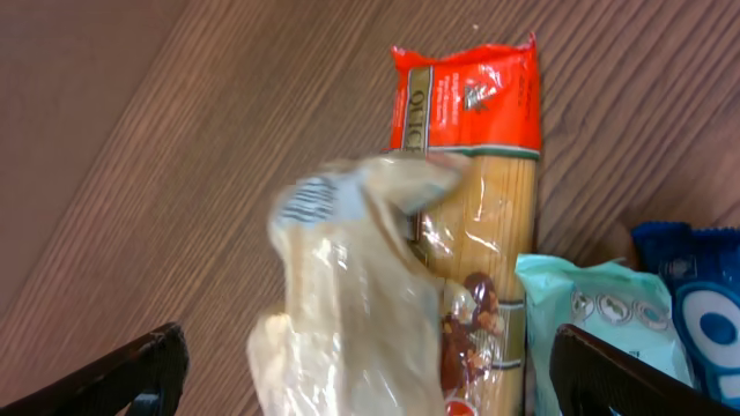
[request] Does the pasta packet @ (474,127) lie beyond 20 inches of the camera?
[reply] No.
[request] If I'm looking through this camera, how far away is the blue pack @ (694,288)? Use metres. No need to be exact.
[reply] Approximately 0.16 metres.
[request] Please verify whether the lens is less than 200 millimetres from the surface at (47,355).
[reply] No.
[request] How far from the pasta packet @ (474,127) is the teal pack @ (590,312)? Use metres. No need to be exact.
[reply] Approximately 0.10 metres.
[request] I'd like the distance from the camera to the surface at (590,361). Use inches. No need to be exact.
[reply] Approximately 3 inches.
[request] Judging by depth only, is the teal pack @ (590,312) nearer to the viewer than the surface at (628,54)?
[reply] Yes.
